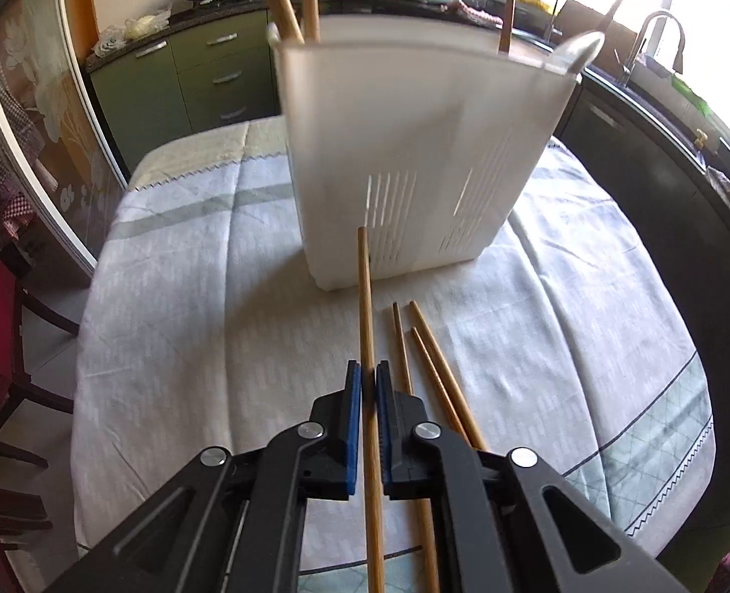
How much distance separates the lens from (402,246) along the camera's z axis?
0.184m

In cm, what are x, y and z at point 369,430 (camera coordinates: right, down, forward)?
(0.2, 5.0, 10.7)

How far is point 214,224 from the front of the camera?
0.771 ft

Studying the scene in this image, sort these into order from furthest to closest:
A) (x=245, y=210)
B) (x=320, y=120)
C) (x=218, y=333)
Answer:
(x=245, y=210)
(x=218, y=333)
(x=320, y=120)

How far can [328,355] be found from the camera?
0.186 metres

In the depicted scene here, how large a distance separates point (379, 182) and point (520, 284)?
0.152 meters

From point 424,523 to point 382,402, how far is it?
0.103 metres

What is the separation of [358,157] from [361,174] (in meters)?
0.010

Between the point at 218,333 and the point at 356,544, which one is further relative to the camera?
the point at 218,333

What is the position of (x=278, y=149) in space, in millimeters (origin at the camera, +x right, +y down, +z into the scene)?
(-91, -155, 292)

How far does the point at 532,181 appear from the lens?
0.971 ft

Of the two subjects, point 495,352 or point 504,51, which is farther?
point 495,352

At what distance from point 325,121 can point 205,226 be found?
0.599ft

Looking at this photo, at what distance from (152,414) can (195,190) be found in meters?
0.210

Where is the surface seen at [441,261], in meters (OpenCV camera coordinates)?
(0.054, -0.025, 0.215)

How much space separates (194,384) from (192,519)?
0.479ft

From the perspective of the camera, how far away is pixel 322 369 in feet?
0.597

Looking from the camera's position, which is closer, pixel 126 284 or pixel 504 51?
pixel 504 51

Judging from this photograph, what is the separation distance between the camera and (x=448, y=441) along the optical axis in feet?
0.245

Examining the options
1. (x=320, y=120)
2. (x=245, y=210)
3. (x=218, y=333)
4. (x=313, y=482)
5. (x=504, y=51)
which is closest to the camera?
(x=313, y=482)

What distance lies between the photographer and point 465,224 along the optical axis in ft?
0.597

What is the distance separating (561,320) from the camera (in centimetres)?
20.8

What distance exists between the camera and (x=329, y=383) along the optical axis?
0.584ft
